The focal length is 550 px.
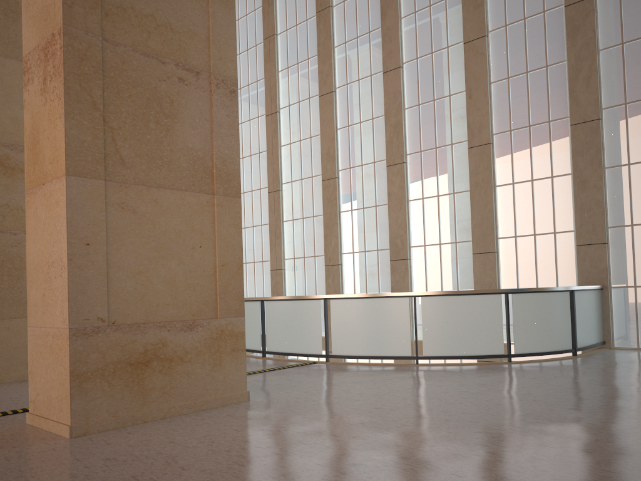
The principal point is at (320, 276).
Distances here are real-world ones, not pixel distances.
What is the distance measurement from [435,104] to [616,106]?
589 cm

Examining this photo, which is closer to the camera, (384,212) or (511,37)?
(511,37)

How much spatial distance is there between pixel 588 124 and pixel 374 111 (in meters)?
7.99

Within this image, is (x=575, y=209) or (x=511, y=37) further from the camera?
(x=511, y=37)

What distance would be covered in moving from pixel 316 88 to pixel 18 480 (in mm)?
20364

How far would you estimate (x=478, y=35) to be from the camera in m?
18.1

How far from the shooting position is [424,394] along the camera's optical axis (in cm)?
961

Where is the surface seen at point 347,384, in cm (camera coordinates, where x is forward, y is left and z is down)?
(1088, -52, 212)

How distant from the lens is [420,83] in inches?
777

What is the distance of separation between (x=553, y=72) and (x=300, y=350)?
1115cm

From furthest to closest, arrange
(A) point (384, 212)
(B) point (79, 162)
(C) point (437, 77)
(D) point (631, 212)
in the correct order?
1. (A) point (384, 212)
2. (C) point (437, 77)
3. (D) point (631, 212)
4. (B) point (79, 162)

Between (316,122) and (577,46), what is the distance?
34.4 ft

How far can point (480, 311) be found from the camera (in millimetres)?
13216

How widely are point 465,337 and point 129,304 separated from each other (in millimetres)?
8143

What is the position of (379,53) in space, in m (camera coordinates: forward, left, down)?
(20.97, -2.22, -8.45)

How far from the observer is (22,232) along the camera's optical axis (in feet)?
43.4

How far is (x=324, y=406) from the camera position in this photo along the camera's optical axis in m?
8.89

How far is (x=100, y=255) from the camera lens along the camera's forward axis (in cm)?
778

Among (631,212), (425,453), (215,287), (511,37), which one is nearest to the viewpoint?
(425,453)

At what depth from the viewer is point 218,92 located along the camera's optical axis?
9.44 m

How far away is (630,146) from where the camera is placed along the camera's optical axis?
49.8 feet

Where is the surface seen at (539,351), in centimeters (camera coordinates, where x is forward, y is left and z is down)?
(1338, -528, 179)
